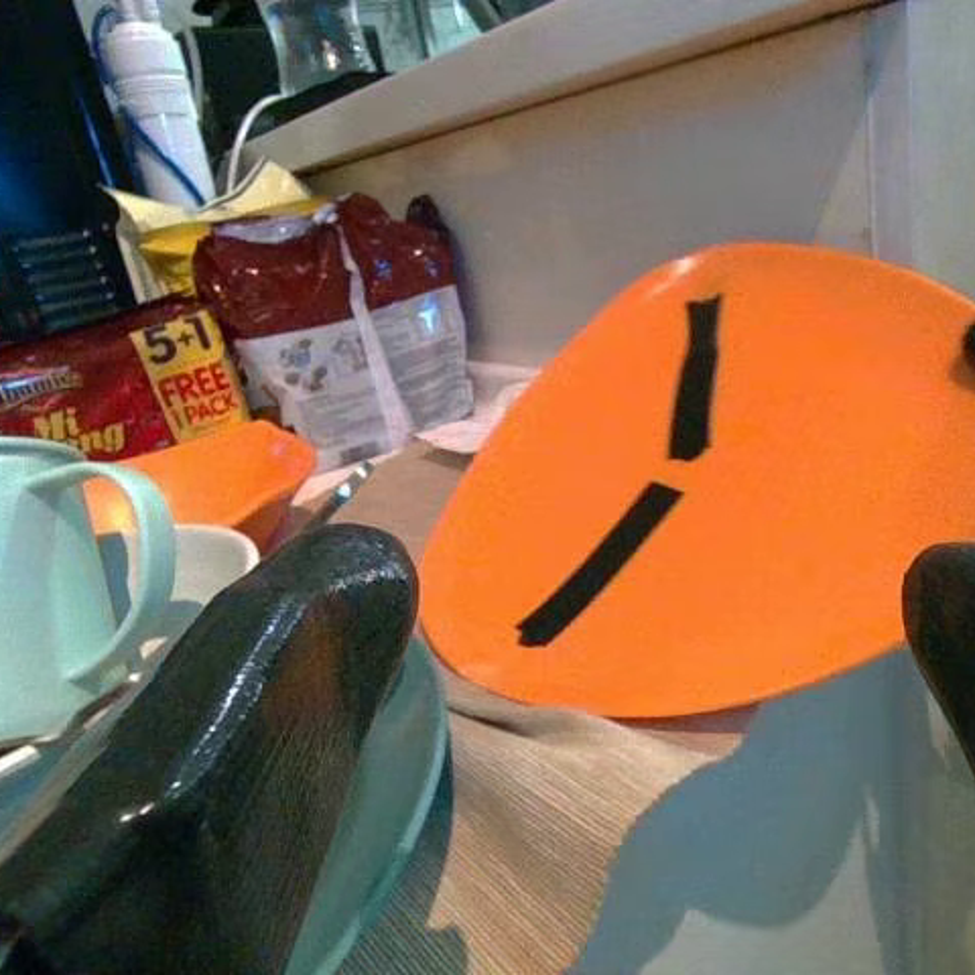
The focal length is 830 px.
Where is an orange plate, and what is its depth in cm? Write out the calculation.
Location: (864, 447)
Opposite edges: (486, 686), (968, 301)
Size in pixels = sqrt((968 - 486)^2 + (686 - 301)^2) = 617 px
True size: about 21.1 cm
Distance = focal length * true size / size in pixels = 830 * 21.1 / 617 = 28.4 cm
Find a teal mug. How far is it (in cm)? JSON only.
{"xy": [33, 648], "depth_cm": 21.7}
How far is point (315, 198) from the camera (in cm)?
68.4
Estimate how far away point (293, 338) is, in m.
0.545
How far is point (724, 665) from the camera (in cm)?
24.9
